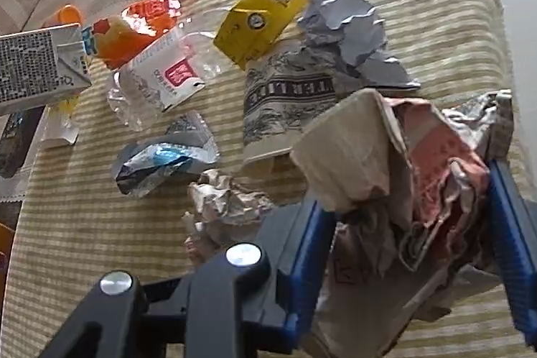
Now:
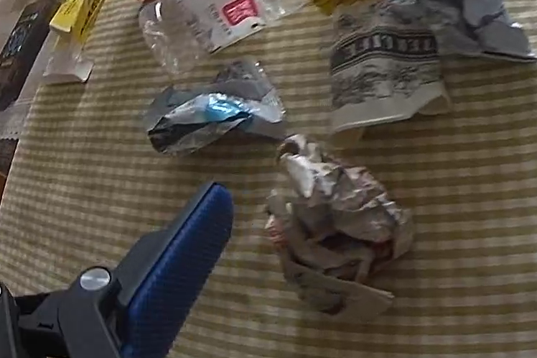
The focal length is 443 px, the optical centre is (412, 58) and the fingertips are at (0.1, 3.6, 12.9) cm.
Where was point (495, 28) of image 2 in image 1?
[369, 65]
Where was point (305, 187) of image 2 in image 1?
[198, 206]
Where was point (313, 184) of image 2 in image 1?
[204, 203]
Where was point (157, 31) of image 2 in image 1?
[121, 97]
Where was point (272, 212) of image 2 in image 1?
[188, 232]
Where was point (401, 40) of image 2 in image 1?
[296, 85]
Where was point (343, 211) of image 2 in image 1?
[232, 224]
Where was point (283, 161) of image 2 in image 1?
[189, 188]
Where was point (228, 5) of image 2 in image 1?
[169, 69]
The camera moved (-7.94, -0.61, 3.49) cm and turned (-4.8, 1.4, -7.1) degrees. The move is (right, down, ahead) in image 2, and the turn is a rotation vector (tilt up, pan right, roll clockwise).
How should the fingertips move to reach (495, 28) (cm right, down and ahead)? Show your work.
Same point in image 1: (369, 65)
Lens distortion: small
With the camera's turn undone = (369, 65) rotated by (4.8, -1.4, 7.1) degrees = (360, 22)
Parallax in x = 360 - 495 = -135 px
Pixels from centre = 360 - 412 = -52 px
Depth = (focal length × move right - pixels from centre × move ahead) / parallax = (443 × (-7.94) - (-52) × 3.49) / (-135) = (-3517.42 - (-181.48)) / (-135) = -3335.94 / (-135) = 24.7 cm
Right of the camera = (x - centre x) × depth / focal length = (495 - 412) × 24.7 / 443 = 4.6 cm
Down from the camera = (y - centre y) × depth / focal length = (28 - 58) × 24.7 / 443 = -1.7 cm
From the fingertips = (right, down, depth) - fingertips = (4.6, -1.7, 24.7) - (0.1, 3.6, 12.9) = (4.5, -5.3, 11.8) cm
Between the fingers? no
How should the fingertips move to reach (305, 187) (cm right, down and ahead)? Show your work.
Same point in image 1: (198, 206)
Lens distortion: too large to triangulate
Depth by eye ≈ 16.7 cm
Right of the camera ≈ -4.3 cm
Down from the camera ≈ 5.1 cm
From the fingertips = (right, down, depth) - fingertips = (-4.3, 5.1, 16.7) - (0.1, 3.6, 12.9) = (-4.4, 1.5, 3.8) cm
Between the fingers? no
